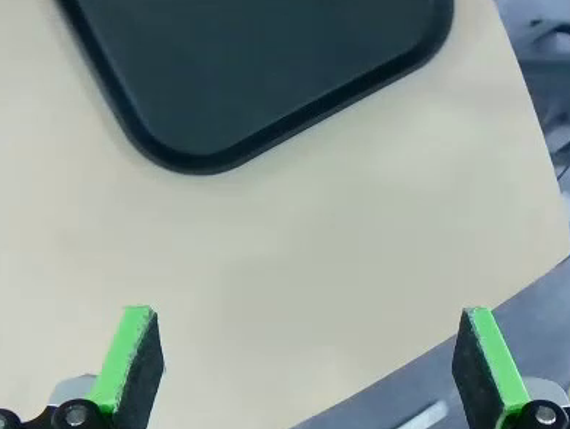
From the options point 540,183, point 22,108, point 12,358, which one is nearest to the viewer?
point 22,108

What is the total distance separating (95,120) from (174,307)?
0.506 ft

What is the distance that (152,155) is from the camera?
0.358 m

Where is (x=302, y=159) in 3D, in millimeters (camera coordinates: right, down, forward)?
(13, -41, 396)

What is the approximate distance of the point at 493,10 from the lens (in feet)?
1.301

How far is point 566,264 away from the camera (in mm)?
1629

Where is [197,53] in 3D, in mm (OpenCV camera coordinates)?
(-63, -114, 360)

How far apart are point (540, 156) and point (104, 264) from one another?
1.254 feet

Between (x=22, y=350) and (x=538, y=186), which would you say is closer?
(x=22, y=350)

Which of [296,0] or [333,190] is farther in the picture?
[333,190]

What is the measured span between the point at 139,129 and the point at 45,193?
3.44 inches

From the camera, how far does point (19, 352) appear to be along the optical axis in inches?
15.27

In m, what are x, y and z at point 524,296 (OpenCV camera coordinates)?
(0.794, 0.282, 1.625)

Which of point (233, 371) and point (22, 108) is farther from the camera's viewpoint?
point (233, 371)

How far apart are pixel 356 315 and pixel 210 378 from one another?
0.437 ft

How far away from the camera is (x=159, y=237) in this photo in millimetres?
389

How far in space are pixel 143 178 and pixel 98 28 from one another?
11.4 centimetres

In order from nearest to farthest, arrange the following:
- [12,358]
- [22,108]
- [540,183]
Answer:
1. [22,108]
2. [12,358]
3. [540,183]

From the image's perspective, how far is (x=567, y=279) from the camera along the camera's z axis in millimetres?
1647

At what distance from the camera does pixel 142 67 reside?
355mm

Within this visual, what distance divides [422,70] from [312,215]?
14.3 centimetres

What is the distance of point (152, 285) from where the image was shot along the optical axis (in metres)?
0.396

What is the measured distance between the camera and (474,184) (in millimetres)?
430
